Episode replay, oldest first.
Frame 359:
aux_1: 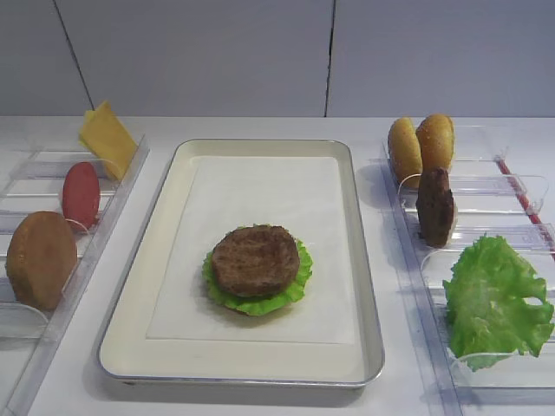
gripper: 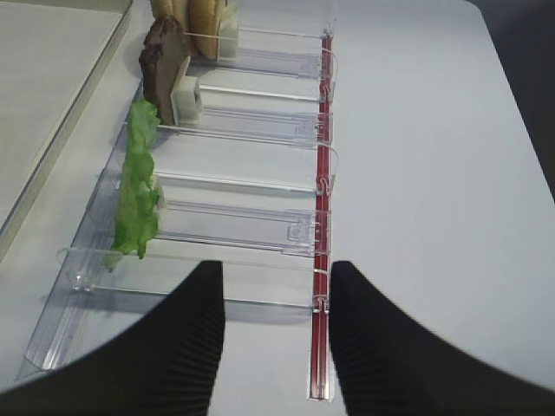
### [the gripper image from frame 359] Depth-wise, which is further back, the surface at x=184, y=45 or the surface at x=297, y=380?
the surface at x=184, y=45

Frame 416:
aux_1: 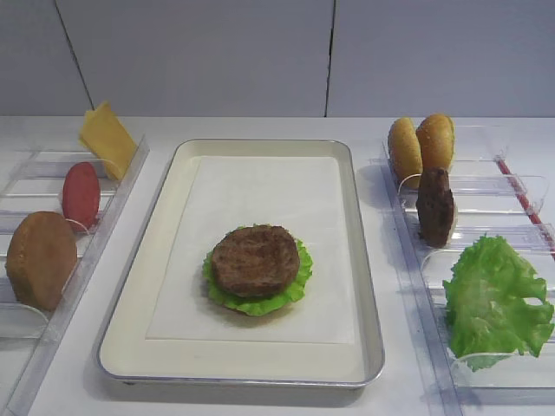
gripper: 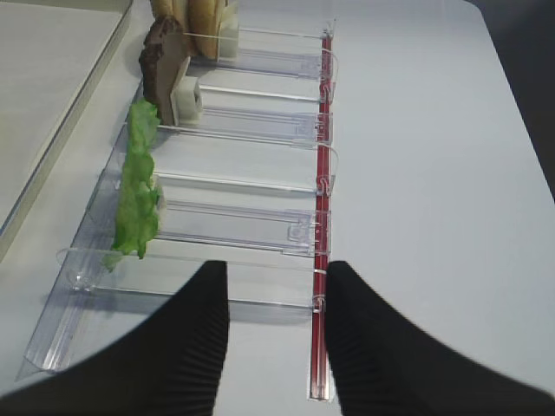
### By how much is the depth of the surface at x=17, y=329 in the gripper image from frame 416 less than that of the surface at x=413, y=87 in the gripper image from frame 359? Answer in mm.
182 millimetres

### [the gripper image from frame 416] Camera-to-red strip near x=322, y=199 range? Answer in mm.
358 millimetres

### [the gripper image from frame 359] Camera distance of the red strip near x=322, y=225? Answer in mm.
342 millimetres

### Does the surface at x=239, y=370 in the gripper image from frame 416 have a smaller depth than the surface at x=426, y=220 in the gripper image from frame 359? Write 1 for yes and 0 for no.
1

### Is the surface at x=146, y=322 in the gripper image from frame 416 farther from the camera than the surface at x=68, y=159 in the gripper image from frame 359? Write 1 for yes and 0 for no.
0

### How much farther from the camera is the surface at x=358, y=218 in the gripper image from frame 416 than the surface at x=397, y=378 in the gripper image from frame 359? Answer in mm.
286 millimetres

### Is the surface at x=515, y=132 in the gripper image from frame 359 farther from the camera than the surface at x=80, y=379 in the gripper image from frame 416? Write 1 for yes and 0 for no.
1

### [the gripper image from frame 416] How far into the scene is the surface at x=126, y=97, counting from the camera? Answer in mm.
415 millimetres

